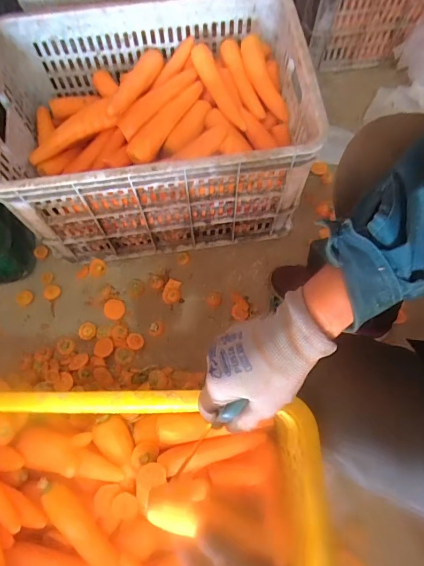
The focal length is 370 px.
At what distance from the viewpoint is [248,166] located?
564 millimetres

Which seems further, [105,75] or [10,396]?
[105,75]

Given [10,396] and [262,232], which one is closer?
[10,396]

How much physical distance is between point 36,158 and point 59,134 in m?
0.068

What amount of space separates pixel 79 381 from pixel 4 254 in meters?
0.285

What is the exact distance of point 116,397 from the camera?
403 millimetres

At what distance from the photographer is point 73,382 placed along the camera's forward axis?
2.244ft

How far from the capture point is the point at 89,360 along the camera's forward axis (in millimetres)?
712

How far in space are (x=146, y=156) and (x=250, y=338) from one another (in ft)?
1.604

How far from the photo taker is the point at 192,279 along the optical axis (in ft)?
2.519

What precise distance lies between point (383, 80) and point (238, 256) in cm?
67.1

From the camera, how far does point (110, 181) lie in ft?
1.824

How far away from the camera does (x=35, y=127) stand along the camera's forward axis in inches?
31.59

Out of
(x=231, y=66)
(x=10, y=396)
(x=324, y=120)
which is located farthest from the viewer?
(x=231, y=66)

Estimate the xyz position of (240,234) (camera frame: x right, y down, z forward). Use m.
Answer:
(0.062, -0.103, 0.793)

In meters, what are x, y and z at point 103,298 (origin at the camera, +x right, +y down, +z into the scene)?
(-0.231, 0.034, 0.779)

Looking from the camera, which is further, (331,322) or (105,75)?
(105,75)

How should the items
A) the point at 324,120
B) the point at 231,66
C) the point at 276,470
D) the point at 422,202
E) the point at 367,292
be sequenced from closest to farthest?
the point at 422,202 → the point at 367,292 → the point at 276,470 → the point at 324,120 → the point at 231,66

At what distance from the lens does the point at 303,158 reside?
1.848 ft

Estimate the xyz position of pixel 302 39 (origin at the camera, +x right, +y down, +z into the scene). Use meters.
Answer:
(0.151, -0.404, 0.633)

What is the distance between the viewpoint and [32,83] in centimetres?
81.9

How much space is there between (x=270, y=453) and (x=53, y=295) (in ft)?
1.779

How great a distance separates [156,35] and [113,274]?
0.497m
